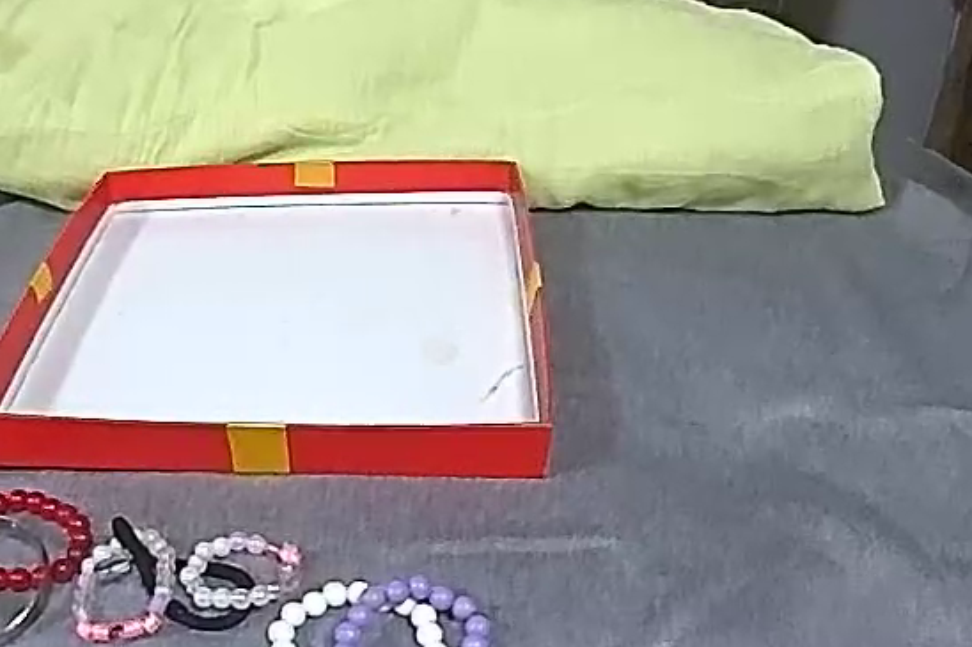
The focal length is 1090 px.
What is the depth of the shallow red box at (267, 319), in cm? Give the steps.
Physical size ≈ 28.5 cm
Endpoints: (11, 319), (543, 319)
Size in the image = 543 - 11 = 532 px
Distance = focal length × physical size / size in the image = 1090 × 28.5 / 532 = 58.4 cm
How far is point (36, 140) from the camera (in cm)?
67.9
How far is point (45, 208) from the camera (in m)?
0.71
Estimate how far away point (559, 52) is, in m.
0.71
